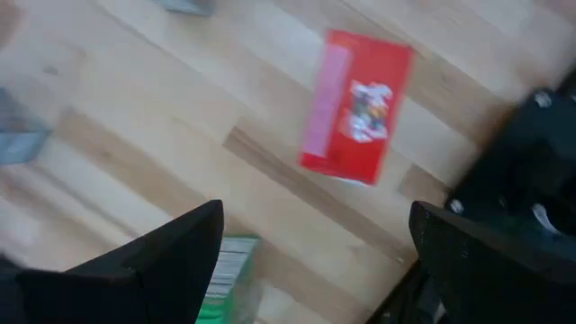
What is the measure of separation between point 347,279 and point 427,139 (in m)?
0.155

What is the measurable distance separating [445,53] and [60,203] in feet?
1.323

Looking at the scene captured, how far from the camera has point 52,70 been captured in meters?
0.282

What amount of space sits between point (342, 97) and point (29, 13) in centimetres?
32.6

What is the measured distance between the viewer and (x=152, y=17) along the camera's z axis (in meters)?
0.269

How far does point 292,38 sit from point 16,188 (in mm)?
321

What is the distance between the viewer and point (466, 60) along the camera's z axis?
0.254 meters

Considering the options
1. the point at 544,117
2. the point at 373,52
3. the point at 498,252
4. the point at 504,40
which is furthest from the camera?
the point at 504,40

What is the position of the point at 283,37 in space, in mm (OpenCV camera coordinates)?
(-8, -115, 263)

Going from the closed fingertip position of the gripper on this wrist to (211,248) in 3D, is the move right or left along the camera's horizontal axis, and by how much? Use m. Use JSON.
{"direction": "left", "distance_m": 0.036}

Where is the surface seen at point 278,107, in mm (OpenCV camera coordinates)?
(-12, -52, 271)

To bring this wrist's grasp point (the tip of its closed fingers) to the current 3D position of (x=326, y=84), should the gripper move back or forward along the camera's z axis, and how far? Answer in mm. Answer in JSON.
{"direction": "forward", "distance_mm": 37}

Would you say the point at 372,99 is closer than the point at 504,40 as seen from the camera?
Yes

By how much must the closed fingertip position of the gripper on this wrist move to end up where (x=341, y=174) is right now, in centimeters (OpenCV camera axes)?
(1.6, -1.3, 4.3)

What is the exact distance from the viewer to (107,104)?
0.283m

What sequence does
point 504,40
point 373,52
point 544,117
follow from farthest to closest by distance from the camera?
point 504,40, point 544,117, point 373,52

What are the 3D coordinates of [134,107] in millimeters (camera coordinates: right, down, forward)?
(-153, -55, 281)

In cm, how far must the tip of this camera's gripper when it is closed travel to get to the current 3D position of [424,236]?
3.6

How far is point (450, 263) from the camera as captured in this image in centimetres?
8.3

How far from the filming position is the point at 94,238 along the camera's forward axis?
301mm

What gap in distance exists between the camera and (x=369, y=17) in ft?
0.839

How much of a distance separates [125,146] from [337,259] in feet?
0.780

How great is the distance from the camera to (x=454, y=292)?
82mm

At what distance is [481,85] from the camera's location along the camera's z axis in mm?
256

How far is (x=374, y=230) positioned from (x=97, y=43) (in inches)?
12.64

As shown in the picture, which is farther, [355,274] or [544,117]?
[355,274]
